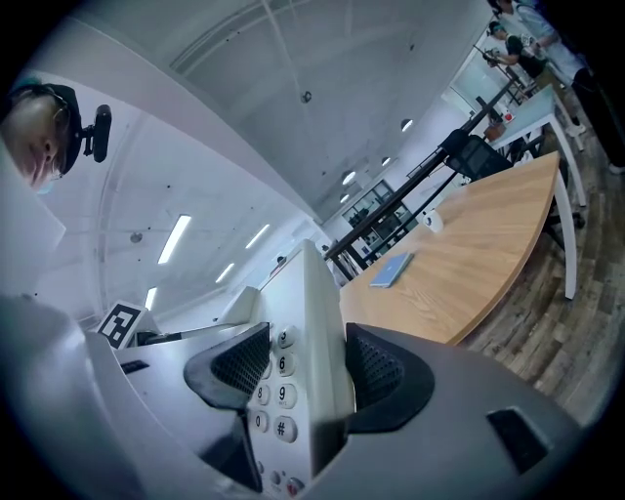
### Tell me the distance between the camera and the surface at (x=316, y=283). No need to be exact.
0.1 m

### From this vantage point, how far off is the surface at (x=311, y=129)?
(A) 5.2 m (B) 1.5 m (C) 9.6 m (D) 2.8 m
(D) 2.8 m

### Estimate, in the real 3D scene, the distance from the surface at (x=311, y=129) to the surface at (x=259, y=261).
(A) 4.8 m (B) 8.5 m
(A) 4.8 m

